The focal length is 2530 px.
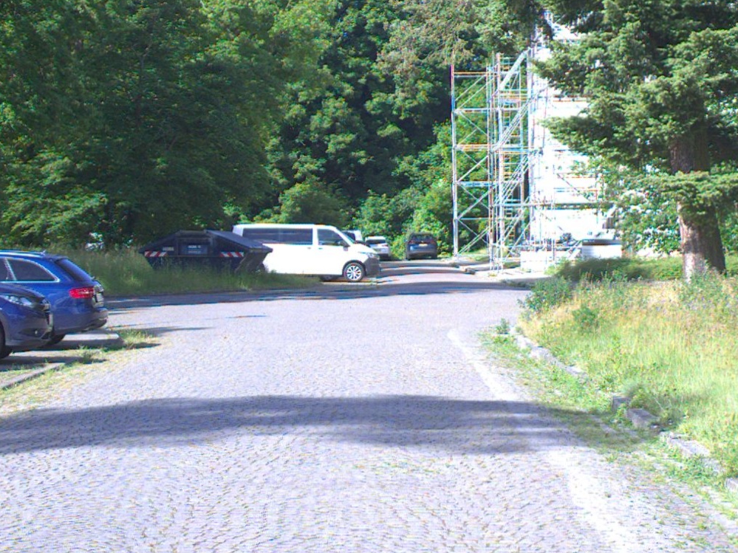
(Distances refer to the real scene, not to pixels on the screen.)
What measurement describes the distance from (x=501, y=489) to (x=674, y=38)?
1190 inches

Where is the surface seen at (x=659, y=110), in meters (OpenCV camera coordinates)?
(5.01, -2.85, 43.55)

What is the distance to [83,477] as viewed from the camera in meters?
16.5

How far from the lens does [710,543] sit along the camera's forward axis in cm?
1296

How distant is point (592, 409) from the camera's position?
23.4 meters

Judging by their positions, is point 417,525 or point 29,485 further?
point 29,485

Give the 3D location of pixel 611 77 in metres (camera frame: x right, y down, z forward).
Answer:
(4.24, -3.45, 44.17)

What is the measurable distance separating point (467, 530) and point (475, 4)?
1379 inches

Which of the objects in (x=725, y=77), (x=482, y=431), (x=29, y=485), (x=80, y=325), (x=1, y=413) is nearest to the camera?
(x=29, y=485)

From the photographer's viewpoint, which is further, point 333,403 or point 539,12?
point 539,12

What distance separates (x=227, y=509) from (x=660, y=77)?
3062 cm

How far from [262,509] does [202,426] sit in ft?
20.5

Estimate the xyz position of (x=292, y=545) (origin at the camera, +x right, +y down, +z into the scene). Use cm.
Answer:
(-38, 132, 1254)

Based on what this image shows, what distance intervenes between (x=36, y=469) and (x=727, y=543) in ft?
18.7

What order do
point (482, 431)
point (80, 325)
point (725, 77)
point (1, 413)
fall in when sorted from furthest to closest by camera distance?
point (725, 77) → point (80, 325) → point (1, 413) → point (482, 431)

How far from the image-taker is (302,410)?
2184cm

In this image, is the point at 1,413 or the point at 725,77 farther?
the point at 725,77

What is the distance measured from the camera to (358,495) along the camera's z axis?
1484cm

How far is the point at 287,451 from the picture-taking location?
58.8 ft

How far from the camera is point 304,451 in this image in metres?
17.9

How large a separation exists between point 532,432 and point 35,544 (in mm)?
7680

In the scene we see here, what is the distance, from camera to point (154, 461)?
17.5 m

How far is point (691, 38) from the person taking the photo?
43724 millimetres
